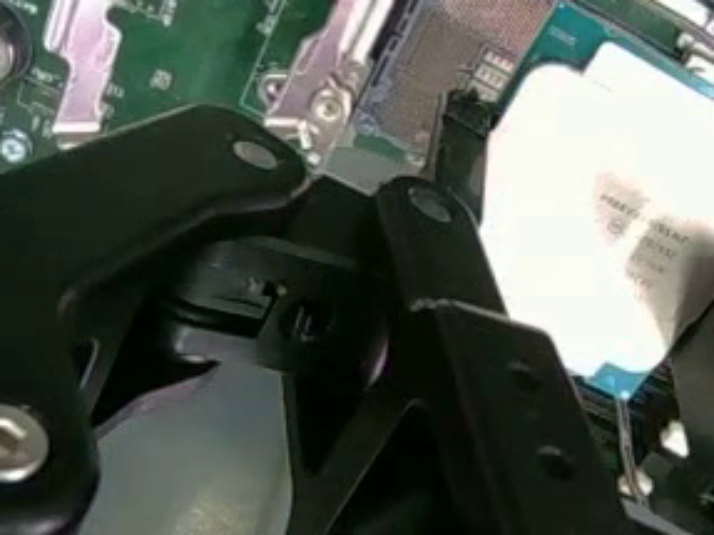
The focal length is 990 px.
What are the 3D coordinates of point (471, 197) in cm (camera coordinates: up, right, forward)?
(1.0, 1.6, 13.4)

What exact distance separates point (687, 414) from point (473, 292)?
6.1cm

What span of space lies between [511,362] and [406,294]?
0.014m

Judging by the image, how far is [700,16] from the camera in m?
0.206

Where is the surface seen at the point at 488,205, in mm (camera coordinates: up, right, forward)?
(9, 20, 145)

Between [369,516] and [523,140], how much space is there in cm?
7.7

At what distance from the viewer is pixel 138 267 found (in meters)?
0.092

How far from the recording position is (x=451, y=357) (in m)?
0.085

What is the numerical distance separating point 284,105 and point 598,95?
0.346 ft

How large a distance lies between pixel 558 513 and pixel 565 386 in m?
0.018

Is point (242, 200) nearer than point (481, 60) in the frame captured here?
Yes

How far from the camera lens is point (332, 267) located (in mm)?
109

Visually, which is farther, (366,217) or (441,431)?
(366,217)

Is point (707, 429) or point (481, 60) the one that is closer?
point (707, 429)

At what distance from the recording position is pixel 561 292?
151mm

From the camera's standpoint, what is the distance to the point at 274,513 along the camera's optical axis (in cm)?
23.0

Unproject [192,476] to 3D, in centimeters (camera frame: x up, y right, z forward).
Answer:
(-4.7, -3.6, 22.9)

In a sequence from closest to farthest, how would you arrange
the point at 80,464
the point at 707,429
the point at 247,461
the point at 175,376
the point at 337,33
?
the point at 80,464 < the point at 175,376 < the point at 707,429 < the point at 337,33 < the point at 247,461

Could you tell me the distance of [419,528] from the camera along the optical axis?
7.6 cm

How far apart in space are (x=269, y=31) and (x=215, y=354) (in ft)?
0.443

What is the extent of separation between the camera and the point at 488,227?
14.6 cm

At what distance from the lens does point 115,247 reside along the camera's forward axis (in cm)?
8.8

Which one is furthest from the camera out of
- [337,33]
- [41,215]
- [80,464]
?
[337,33]
